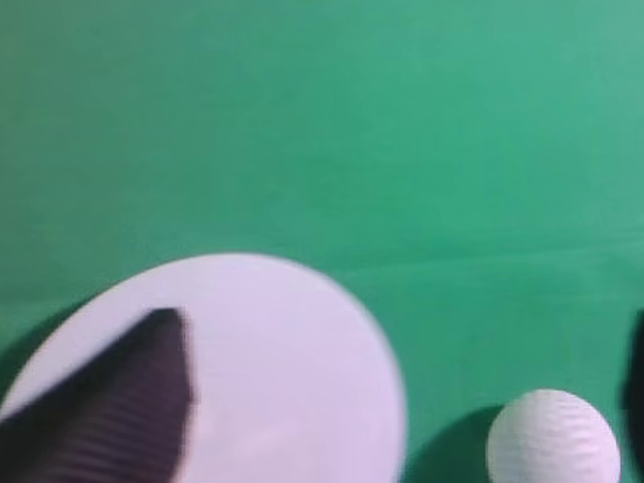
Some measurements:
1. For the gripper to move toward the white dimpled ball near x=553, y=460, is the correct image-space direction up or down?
Down
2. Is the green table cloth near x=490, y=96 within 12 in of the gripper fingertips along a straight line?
Yes
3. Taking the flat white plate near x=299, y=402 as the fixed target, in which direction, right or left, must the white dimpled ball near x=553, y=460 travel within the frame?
Left
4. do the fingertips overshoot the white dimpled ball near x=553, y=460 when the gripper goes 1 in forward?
No
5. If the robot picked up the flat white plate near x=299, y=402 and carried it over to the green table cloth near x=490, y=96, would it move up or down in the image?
Up
